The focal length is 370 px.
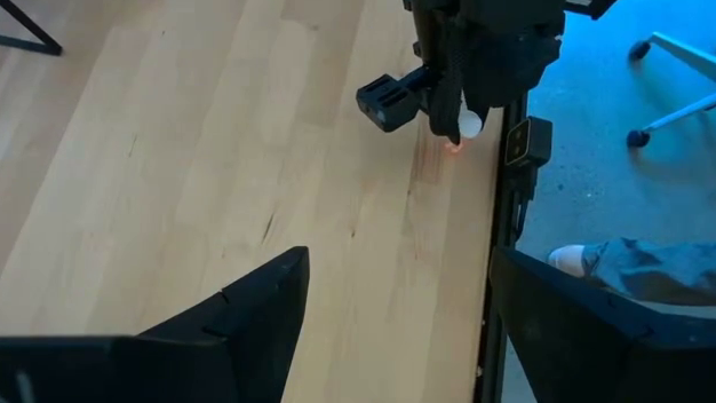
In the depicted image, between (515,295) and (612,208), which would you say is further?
(612,208)

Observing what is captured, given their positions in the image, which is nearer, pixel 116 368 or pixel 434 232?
pixel 116 368

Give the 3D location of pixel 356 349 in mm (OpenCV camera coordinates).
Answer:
(-2, 145, 361)

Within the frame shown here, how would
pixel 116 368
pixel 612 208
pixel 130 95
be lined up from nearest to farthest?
pixel 116 368, pixel 130 95, pixel 612 208

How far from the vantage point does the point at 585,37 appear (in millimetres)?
1525

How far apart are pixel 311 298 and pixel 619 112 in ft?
5.183

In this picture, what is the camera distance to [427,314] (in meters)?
0.375

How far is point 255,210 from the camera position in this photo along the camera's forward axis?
390mm

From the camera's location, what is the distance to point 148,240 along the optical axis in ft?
1.228

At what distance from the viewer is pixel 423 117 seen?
1.420 feet

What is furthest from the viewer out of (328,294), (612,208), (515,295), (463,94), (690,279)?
(612,208)

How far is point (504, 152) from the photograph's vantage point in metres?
0.431

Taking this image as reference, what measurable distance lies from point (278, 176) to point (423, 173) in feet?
0.525

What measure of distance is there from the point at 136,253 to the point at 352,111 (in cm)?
27.2

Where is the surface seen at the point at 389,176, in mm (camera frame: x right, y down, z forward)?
(35, -27, 411)

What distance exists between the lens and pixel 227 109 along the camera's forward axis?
0.418 meters

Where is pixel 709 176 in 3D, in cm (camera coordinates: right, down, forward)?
(133.9, -9.3, 138.0)

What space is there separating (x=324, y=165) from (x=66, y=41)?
1.087ft

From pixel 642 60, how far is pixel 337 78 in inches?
65.95

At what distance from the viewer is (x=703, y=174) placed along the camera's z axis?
1382 mm

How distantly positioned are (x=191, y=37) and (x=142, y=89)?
85mm

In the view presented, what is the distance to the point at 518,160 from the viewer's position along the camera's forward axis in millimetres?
387

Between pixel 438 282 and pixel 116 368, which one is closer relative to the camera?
pixel 116 368
